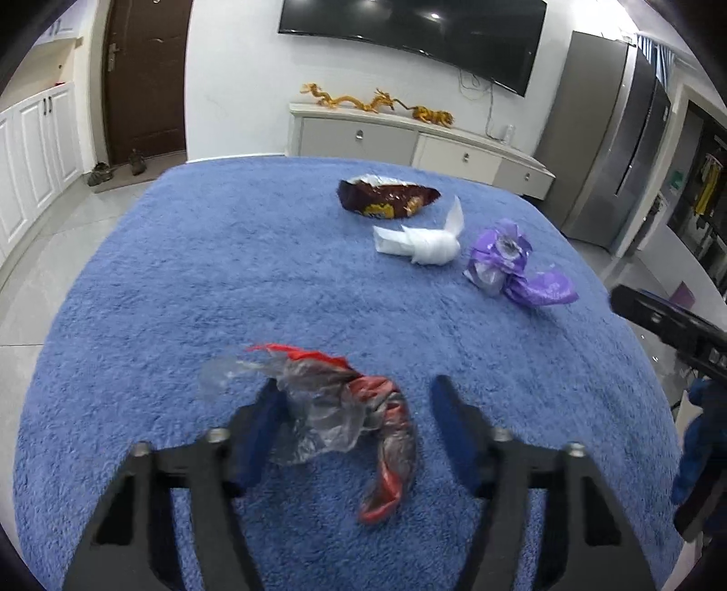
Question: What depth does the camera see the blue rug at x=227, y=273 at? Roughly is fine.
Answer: 17 centimeters.

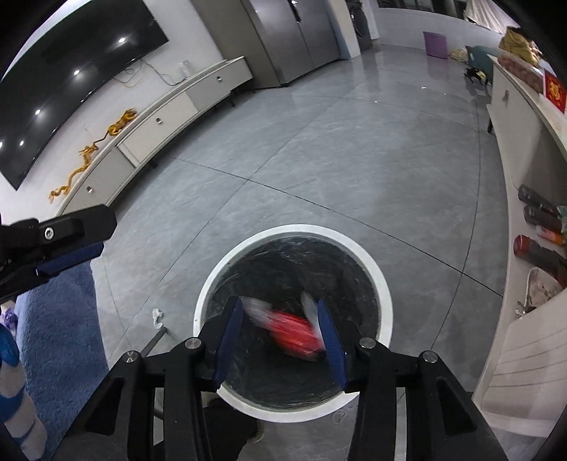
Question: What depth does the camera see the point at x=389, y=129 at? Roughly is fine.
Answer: 75 centimeters.

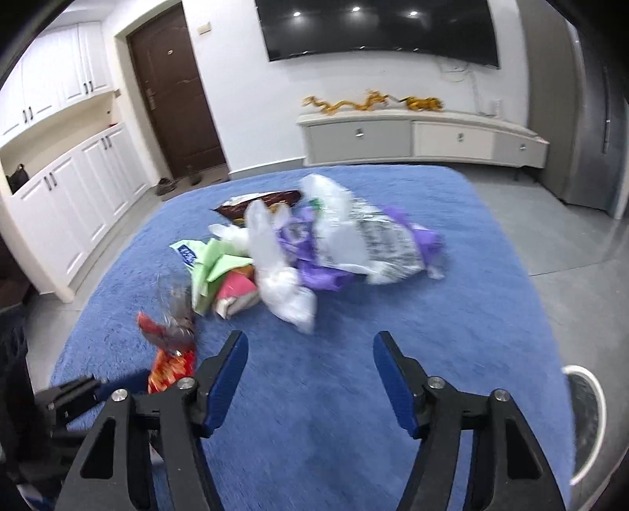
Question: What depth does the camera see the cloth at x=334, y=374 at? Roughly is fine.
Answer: 15 centimeters.

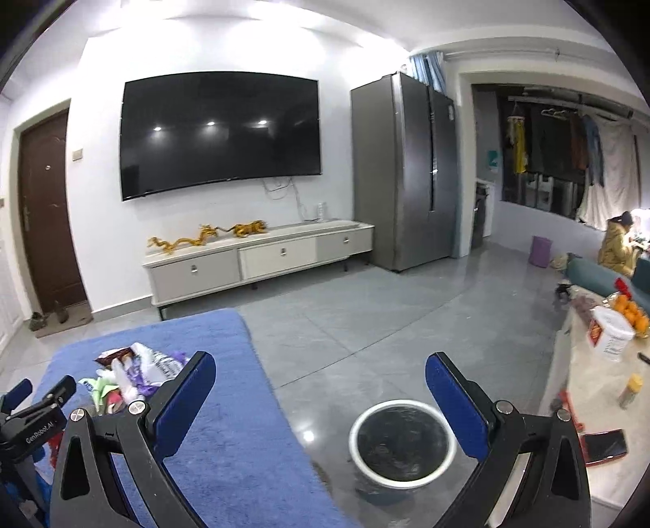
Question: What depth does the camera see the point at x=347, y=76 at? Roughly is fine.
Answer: 178 centimeters.

